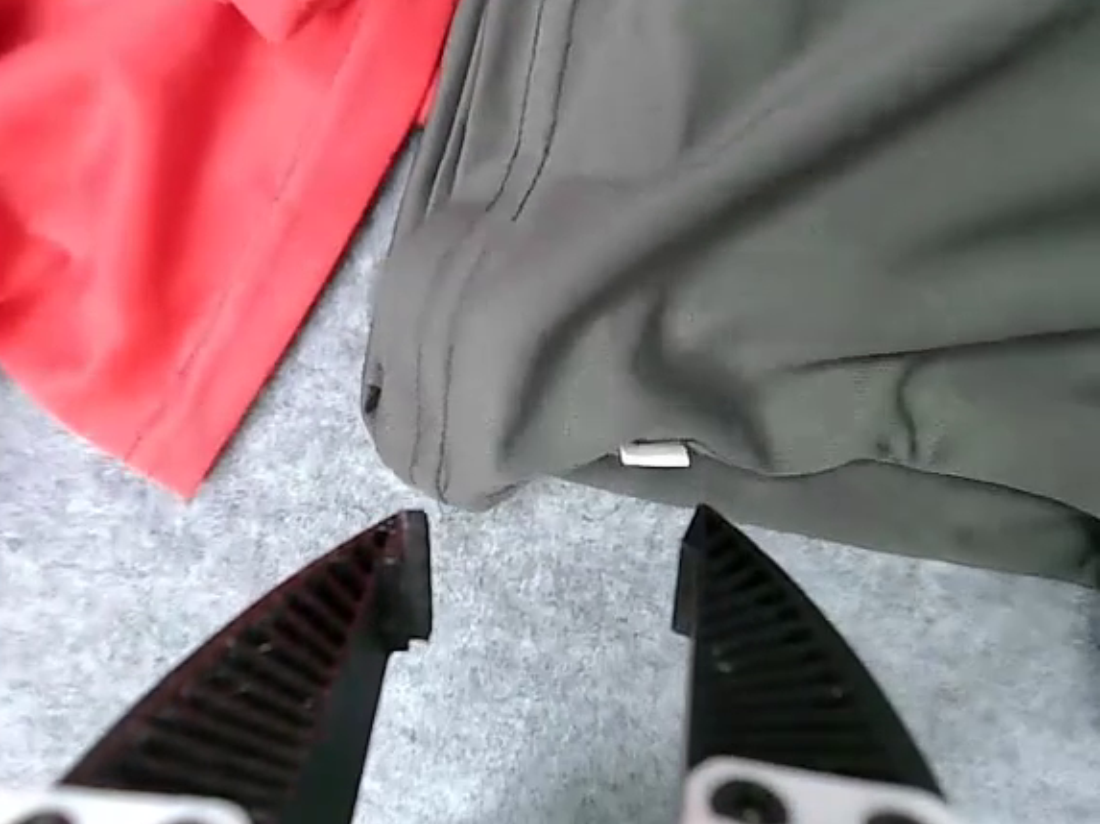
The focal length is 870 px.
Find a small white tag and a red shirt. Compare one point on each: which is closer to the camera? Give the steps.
Small white tag: pixel (659, 454), depth ~ 21.3 cm
Red shirt: pixel (137, 141), depth ~ 16.3 cm
Comparison: 16.3 < 21.3
Closer: red shirt
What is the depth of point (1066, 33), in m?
0.17
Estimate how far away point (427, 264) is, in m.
0.19
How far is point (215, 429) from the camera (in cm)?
20.6
